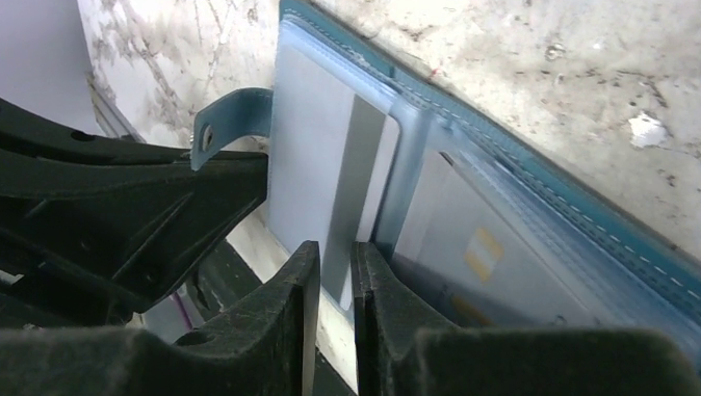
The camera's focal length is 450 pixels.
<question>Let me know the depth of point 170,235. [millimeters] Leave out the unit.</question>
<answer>192</answer>
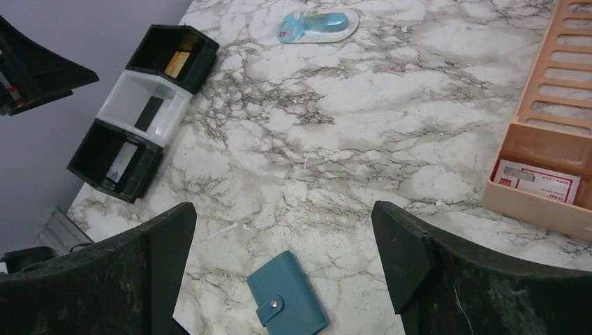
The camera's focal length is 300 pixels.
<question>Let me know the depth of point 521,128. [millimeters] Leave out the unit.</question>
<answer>274</answer>
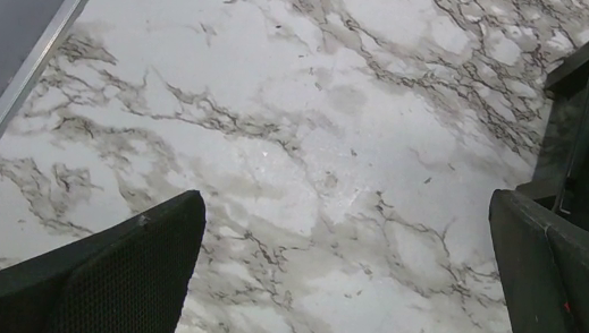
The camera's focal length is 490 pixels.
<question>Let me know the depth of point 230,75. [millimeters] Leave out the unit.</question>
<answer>357</answer>
